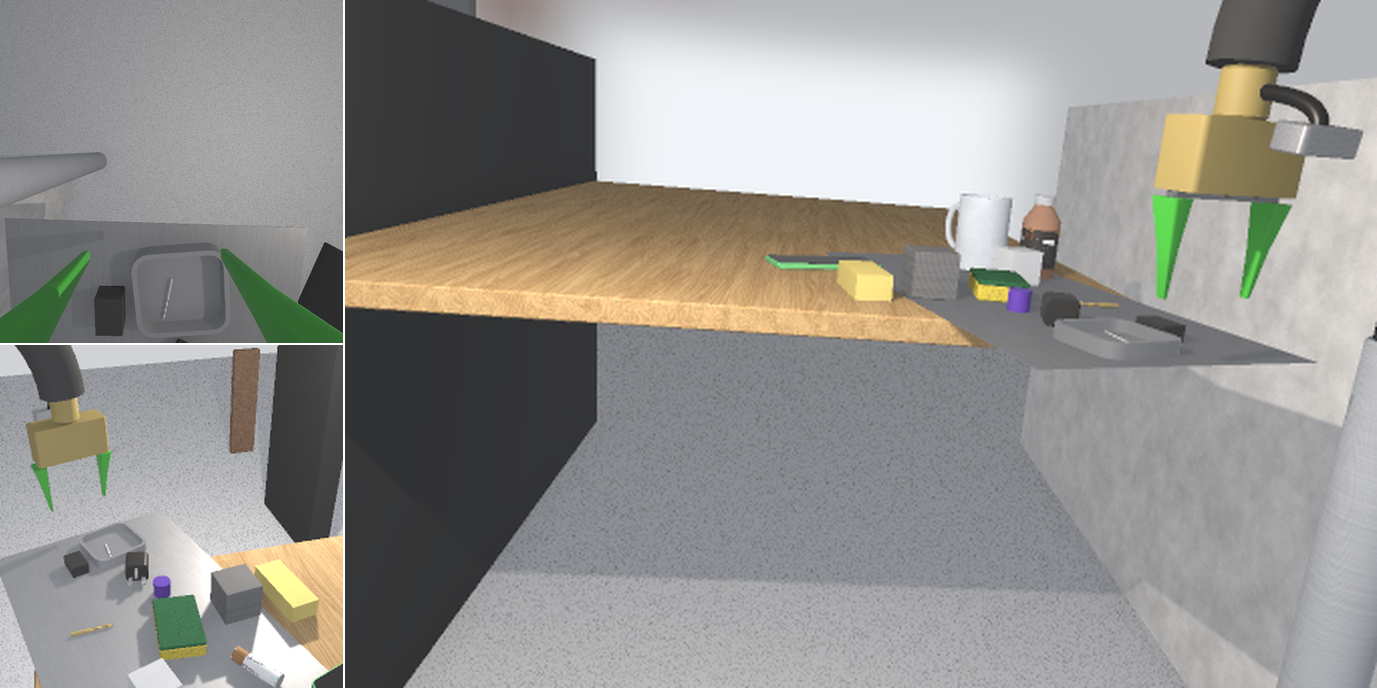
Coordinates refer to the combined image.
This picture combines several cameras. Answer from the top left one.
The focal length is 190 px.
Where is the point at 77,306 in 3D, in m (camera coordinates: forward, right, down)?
(0.210, -0.113, 0.160)

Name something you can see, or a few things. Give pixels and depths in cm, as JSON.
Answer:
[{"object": "tray", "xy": [188, 293], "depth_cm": 21.7}, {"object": "block", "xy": [109, 311], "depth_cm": 19.4}]

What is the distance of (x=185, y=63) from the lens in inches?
35.64

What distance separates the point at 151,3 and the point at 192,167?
790 mm

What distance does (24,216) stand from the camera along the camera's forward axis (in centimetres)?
60.5

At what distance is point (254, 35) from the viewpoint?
92.2cm

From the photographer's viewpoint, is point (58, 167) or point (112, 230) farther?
point (58, 167)

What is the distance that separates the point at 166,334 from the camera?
206mm

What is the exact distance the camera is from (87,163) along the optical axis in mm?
651

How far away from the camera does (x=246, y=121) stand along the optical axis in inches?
38.09

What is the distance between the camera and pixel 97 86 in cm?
87.6

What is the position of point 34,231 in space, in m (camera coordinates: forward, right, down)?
(0.195, -0.155, 0.067)

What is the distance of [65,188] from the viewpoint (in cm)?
88.3

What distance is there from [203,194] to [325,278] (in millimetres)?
732

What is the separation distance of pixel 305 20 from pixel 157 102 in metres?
0.774

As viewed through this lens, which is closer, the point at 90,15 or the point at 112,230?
the point at 112,230

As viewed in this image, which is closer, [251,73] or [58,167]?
[58,167]

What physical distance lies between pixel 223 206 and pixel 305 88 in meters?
0.690
